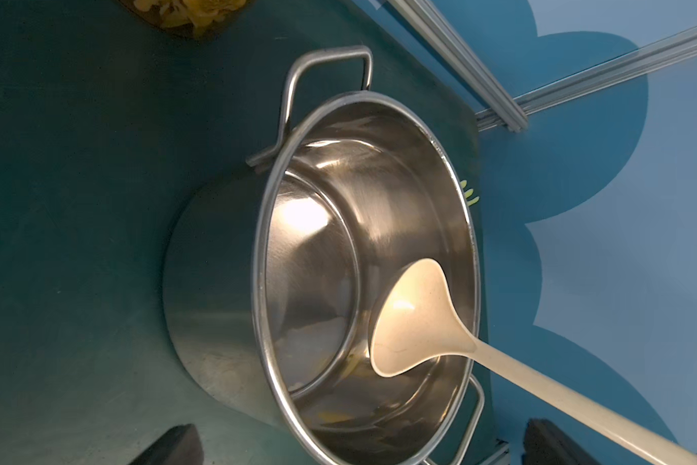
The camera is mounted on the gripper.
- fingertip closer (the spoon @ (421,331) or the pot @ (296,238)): the spoon
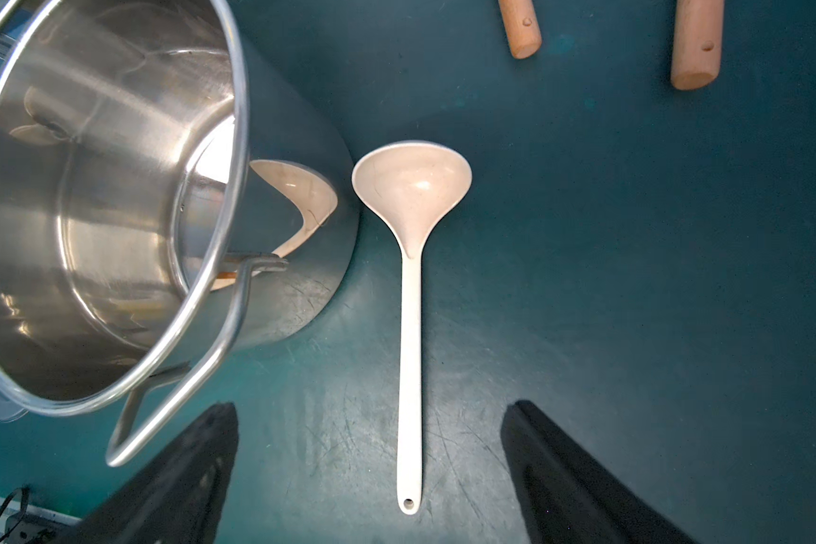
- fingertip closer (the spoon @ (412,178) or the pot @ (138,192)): the spoon
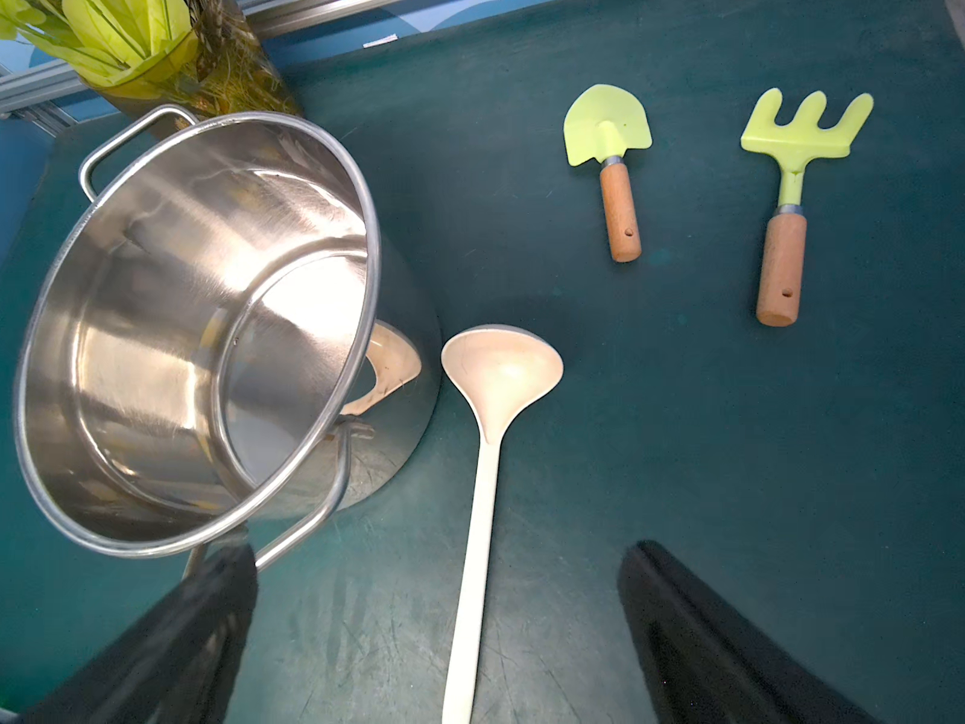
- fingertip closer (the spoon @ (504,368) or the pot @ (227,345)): the spoon
